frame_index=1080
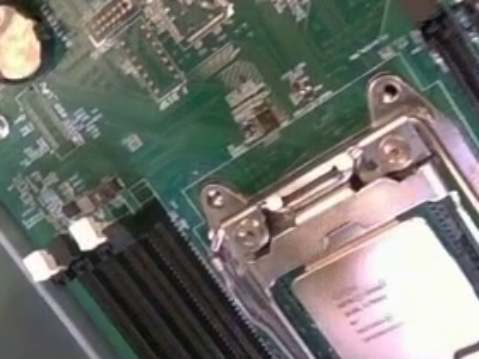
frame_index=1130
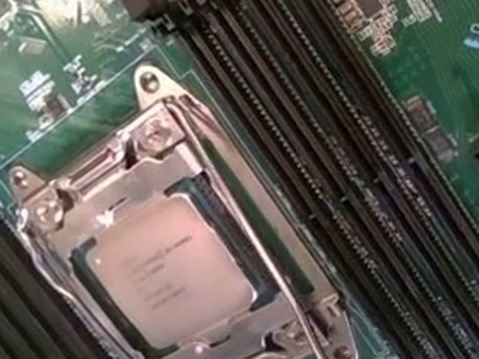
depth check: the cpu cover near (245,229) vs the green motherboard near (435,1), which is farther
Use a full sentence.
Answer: Ranking the cpu cover near (245,229) and the green motherboard near (435,1) by depth, the farther comes out as the cpu cover.
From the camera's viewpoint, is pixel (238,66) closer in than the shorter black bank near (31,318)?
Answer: yes
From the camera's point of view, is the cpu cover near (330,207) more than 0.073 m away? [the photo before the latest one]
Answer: yes
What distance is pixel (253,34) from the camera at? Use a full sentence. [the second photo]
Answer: The depth of pixel (253,34) is 0.169 m.
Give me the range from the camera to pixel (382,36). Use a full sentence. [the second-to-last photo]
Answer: The distance from the camera to pixel (382,36) is 0.157 m.
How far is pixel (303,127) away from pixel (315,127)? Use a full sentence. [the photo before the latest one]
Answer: Pixel (303,127) and pixel (315,127) are 0.003 m apart.
